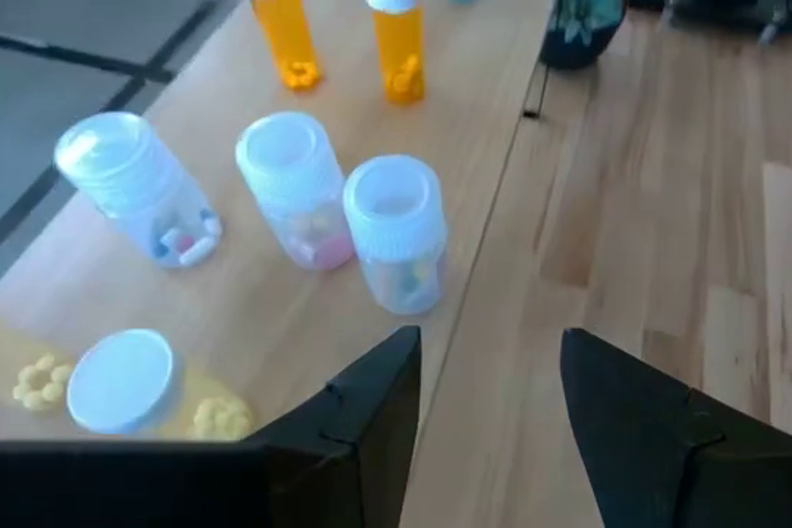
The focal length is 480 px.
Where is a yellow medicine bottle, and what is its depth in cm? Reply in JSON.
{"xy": [399, 22], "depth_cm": 21.6}
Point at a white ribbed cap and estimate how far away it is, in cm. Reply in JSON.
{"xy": [392, 204], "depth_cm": 15.2}
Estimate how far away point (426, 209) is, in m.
0.153
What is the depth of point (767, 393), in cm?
32.3
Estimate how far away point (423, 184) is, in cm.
15.5
